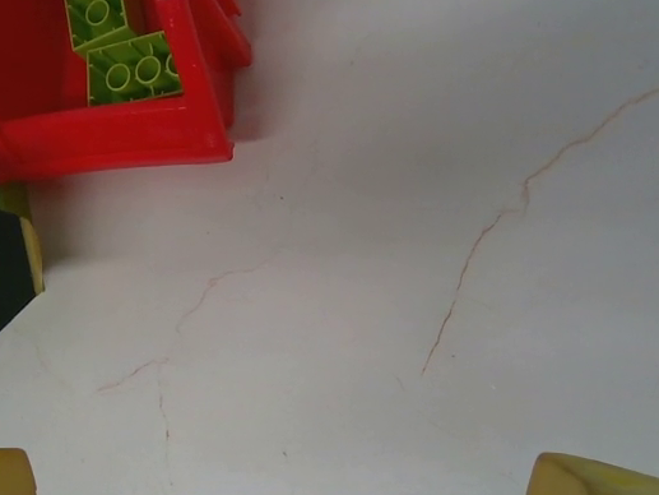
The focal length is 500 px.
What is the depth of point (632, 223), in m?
0.187
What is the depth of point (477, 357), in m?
0.200
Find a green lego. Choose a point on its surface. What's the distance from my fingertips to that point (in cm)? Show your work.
Where the fingertips would meet: at (281, 476), depth ≈ 9.4 cm
Green lego: at (102, 17), depth ≈ 24.4 cm
Ahead = object depth - fingertip depth = 24.4 - 9.4 = 15.0 cm
Right of the fingertips ≈ -8.6 cm
Down from the fingertips ≈ -17.1 cm
Straight-line distance = sqrt(ahead^2 + right^2 + down^2) = sqrt(15.0^2 + (-8.6)^2 + (-17.1)^2) = 24.3 cm
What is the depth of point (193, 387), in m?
0.237
